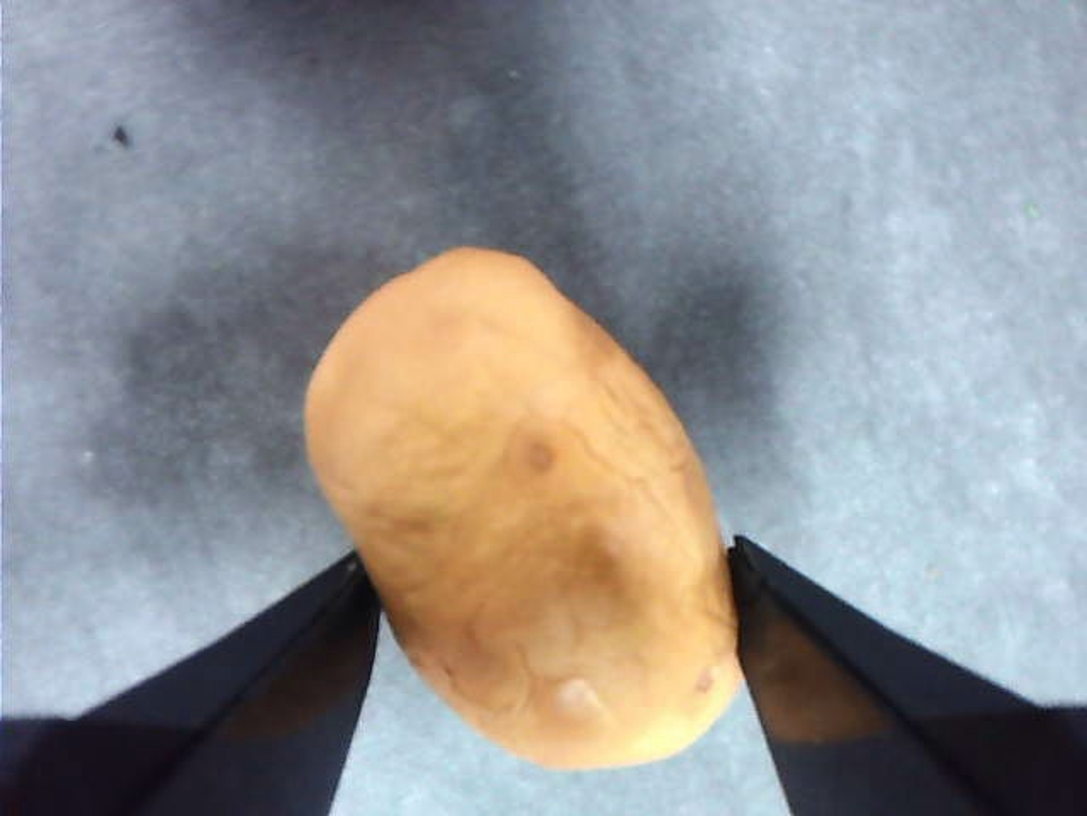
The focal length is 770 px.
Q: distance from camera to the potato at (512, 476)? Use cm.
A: Around 10.2 centimetres
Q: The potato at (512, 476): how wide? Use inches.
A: Around 2.0 inches
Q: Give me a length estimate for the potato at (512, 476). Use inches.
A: Around 3.1 inches
